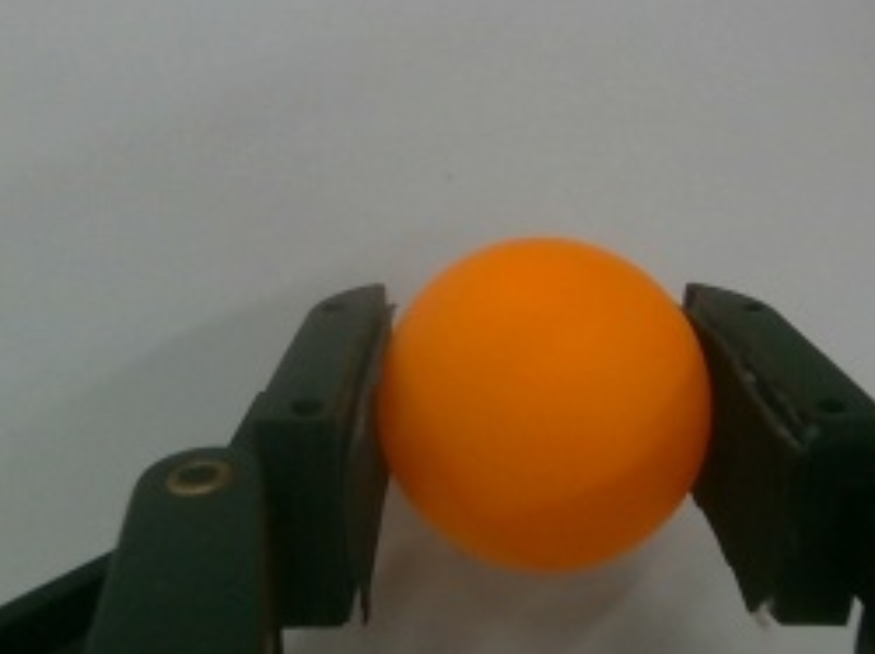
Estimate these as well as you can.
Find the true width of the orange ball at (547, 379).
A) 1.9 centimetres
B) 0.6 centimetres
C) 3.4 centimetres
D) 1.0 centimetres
C)
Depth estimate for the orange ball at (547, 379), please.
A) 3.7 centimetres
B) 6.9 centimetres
B)
